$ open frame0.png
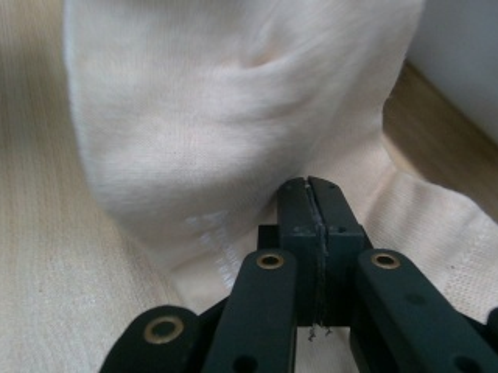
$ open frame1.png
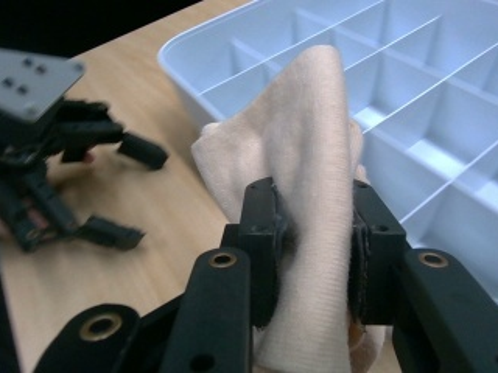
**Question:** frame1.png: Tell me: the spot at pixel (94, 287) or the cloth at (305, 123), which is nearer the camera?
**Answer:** The cloth at (305, 123).

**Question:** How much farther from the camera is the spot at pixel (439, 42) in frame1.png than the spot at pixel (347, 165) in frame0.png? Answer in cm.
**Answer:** 19.0 cm.

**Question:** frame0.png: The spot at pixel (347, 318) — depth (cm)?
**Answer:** Approx. 7.4 cm.

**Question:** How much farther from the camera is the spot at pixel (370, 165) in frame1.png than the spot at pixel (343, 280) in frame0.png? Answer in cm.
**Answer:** 16.3 cm.

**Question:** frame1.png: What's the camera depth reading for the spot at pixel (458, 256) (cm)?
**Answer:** Approx. 20.2 cm.

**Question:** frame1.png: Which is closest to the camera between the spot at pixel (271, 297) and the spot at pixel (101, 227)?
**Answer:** The spot at pixel (271, 297).

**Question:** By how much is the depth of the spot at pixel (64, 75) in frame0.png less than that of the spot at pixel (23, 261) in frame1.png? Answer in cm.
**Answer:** 9.9 cm.

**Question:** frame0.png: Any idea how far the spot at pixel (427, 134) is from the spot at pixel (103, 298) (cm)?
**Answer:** Approx. 13.3 cm.

